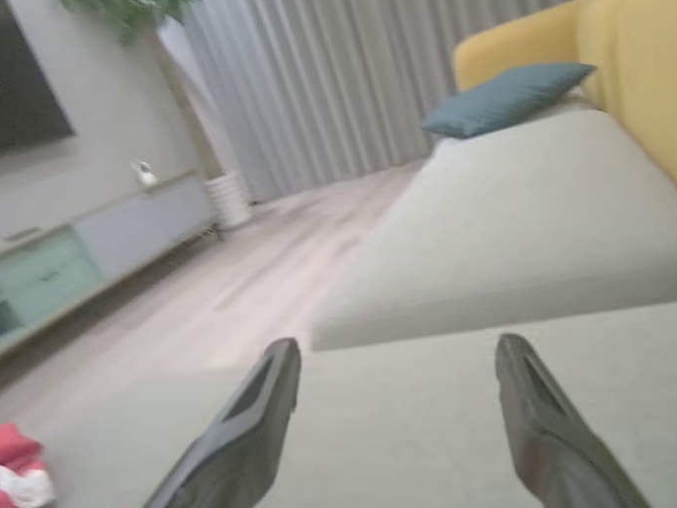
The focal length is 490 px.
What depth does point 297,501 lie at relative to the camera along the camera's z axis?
29.6 centimetres

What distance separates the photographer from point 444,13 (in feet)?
11.411

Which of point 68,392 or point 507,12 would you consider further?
point 507,12

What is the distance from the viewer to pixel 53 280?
232.8cm

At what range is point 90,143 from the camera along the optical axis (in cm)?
310.3

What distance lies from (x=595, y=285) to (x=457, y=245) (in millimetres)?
206

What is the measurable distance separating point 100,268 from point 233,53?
7.529ft

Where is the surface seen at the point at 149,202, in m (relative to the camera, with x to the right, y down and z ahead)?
(-1.053, -0.281, 2.912)

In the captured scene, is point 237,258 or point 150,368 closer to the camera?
point 150,368

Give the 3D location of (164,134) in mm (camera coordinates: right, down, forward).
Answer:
(-1210, -823, 3678)

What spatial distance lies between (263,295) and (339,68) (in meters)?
2.439

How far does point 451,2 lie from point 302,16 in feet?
3.551

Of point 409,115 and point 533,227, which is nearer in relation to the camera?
point 533,227

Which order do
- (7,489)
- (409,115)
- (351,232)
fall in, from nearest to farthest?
1. (7,489)
2. (351,232)
3. (409,115)

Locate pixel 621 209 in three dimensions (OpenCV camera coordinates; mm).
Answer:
(379, -62, 627)

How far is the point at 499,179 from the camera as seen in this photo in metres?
0.923

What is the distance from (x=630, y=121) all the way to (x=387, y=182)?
2.255 metres

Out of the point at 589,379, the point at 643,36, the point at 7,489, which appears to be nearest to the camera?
the point at 589,379

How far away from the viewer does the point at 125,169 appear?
10.807ft

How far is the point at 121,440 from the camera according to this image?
1.584 ft

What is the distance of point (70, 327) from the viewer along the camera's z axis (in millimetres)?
2644

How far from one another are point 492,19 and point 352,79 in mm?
1080

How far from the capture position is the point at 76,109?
10.114 ft
